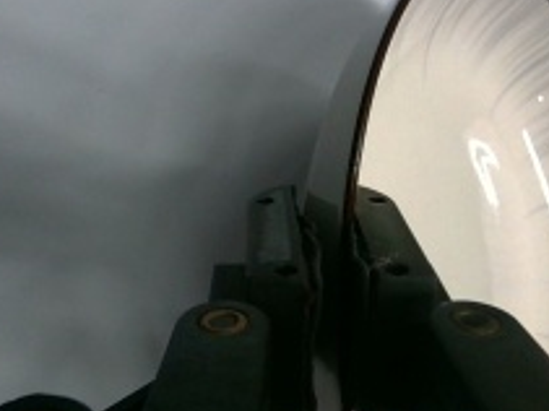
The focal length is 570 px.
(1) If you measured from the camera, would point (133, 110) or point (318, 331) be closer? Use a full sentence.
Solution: Point (133, 110) and point (318, 331) differ in depth, and the closer of them is point (318, 331).
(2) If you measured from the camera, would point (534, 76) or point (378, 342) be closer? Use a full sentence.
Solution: Point (534, 76) and point (378, 342) differ in depth, and the closer of them is point (378, 342).
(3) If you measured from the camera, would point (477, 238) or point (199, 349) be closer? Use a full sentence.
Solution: Point (477, 238) and point (199, 349) differ in depth, and the closer of them is point (199, 349).
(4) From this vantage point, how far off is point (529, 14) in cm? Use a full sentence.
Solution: Point (529, 14) is at a depth of 18.5 centimetres.
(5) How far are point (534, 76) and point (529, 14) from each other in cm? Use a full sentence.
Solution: Point (529, 14) lies at a distance from point (534, 76) of about 2.1 centimetres.
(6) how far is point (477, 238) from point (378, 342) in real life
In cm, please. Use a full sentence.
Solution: Point (378, 342) and point (477, 238) are 13.5 centimetres apart.
